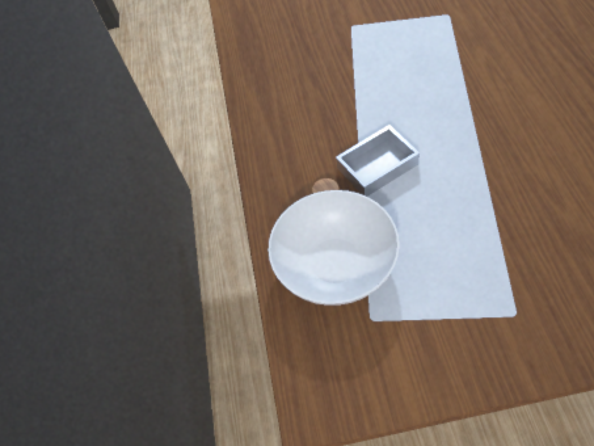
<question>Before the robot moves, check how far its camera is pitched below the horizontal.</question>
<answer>57 deg</answer>
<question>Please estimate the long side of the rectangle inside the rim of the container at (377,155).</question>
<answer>10.3 centimeters</answer>
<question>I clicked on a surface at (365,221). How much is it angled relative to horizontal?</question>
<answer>47 deg</answer>
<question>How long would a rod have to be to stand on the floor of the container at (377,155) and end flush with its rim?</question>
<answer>2.6 centimeters</answer>
